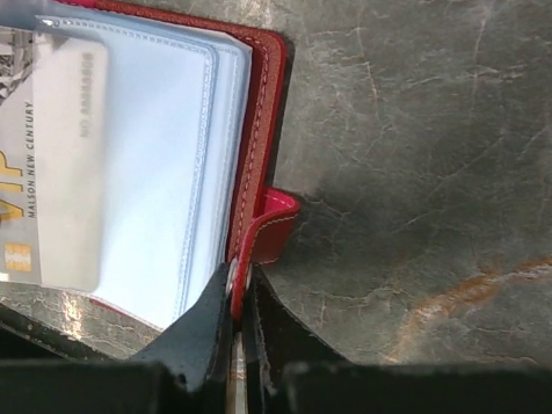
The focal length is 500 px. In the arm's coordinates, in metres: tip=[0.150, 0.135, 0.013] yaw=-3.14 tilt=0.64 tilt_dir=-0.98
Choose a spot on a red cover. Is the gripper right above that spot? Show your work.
Red cover: pixel (266, 208)
Going straight down, the gripper lands at: (248, 264)
Gap right in the image ≈ 0.006 m
Gap up in the image ≈ 0.020 m
Image right, in the arm's axes = (cos(yaw), sin(yaw)) = (cos(-3.14), sin(-3.14)) = (-1.000, -0.002)
Image up, in the arm's axes = (-sin(yaw), cos(yaw)) = (0.002, -1.000)
Move = gap right × image right + gap up × image up = 0.006 × (-1.000, -0.002) + 0.020 × (0.002, -1.000) = (-0.006, -0.020) m
New position = tip + move = (0.150, 0.135) + (-0.006, -0.020) = (0.144, 0.115) m
Distance to move = √((-0.006)² + (-0.020)²) = 0.021 m
Lined up (within 0.02 m)? 0.021 ≥ 0.02, so no
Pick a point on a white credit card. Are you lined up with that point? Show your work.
White credit card: pixel (6, 82)
Going straight down, the gripper lands at: (248, 264)
Gap right in the image ≈ -0.068 m
Gap up in the image ≈ 0.054 m
Image right, in the arm's axes = (cos(yaw), sin(yaw)) = (cos(-3.14), sin(-3.14)) = (-1.000, -0.002)
Image up, in the arm's axes = (-sin(yaw), cos(yaw)) = (0.002, -1.000)
Move = gap right × image right + gap up × image up = -0.068 × (-1.000, -0.002) + 0.054 × (0.002, -1.000) = (0.068, -0.054) m
New position = tip + move = (0.150, 0.135) + (0.068, -0.054) = (0.218, 0.081) m
Distance to move = √(0.068² + (-0.054)²) = 0.087 m
Lined up (within 0.02 m)? 0.087 ≥ 0.02, so no
